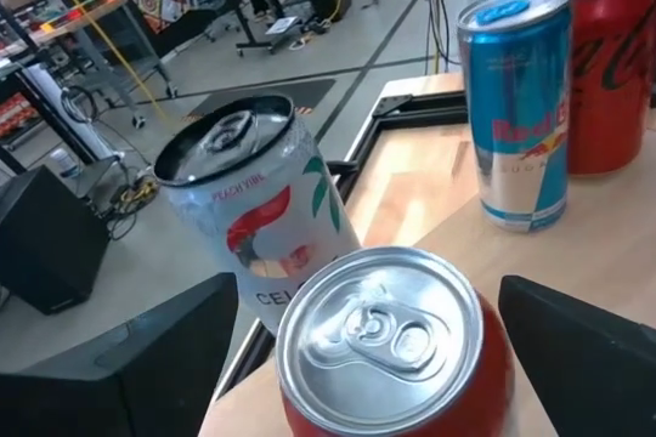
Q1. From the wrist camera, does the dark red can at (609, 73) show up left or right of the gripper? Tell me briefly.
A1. Easy: right.

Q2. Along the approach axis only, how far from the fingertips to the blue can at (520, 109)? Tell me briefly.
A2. About 10.7 cm along the axis.

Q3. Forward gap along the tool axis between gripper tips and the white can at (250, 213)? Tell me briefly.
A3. 2.0 cm ahead.

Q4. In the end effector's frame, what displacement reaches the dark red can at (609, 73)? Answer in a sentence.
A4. It's 14.0 cm to the right, 5.9 cm up and 13.2 cm forward in the gripper's frame.

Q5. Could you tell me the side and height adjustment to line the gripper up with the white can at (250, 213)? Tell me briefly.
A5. Approximately 3.6 cm to the left and 1.6 cm up.

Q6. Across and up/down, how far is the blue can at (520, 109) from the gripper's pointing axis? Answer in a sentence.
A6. It's 8.3 cm to the right and 4.1 cm up in the gripper's frame.

